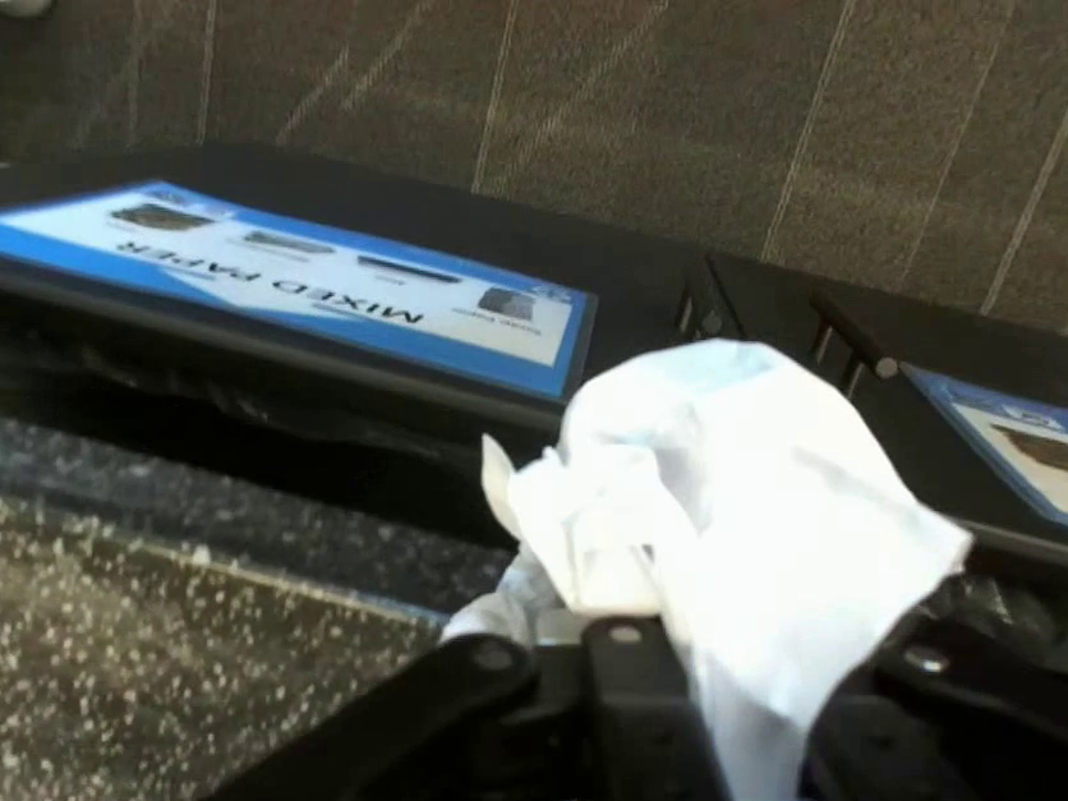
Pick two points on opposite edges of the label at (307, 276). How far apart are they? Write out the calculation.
Actual size ≈ 28.1 cm
Opposite edges: (32, 205), (576, 346)
Apparent size = √((576 - 32)² + (346 - 205)²) = 562 px
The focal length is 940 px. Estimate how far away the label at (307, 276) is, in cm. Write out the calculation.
Depth = focal length · actual size / apparent size = 940 · 28.1 / 562 = 47.0 cm
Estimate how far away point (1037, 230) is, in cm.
92.3
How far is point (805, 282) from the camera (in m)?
0.843
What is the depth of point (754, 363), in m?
0.151
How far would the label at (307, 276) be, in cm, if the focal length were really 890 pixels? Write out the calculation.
Depth = focal length · actual size / apparent size = 890 · 28.1 / 562 = 44.5 cm
